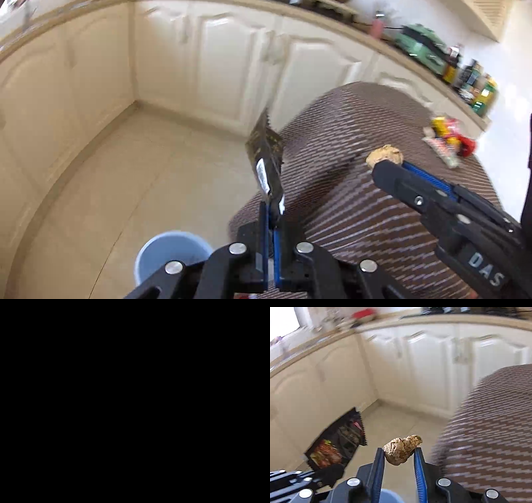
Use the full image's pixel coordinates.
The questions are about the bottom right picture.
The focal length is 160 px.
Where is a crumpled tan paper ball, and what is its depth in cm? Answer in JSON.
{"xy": [402, 446], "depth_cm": 12.0}
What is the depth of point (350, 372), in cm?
120.4
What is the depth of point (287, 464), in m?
0.930
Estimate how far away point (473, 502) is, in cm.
6.2
